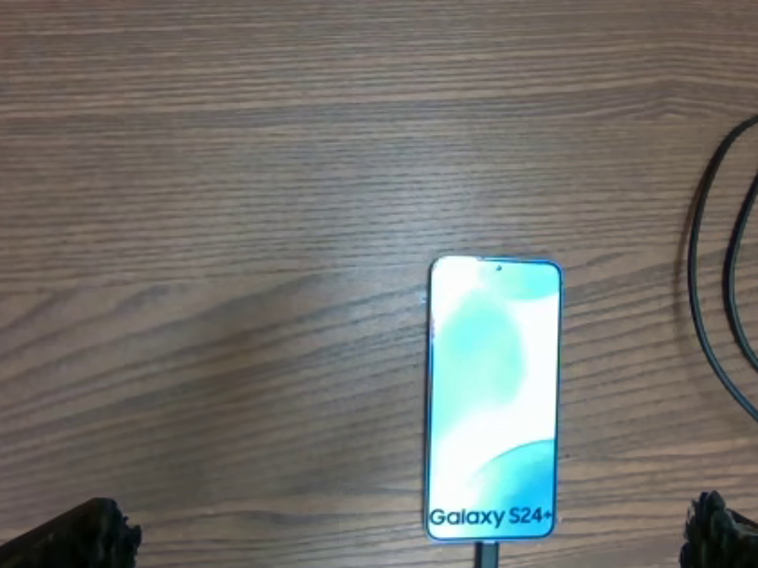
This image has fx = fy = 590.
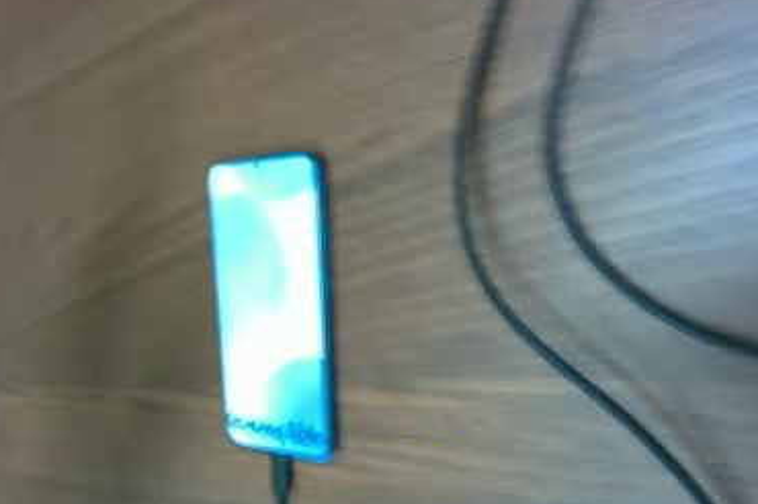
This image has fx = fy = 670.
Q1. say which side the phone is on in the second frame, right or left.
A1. Left

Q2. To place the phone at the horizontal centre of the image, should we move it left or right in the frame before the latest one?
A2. Left

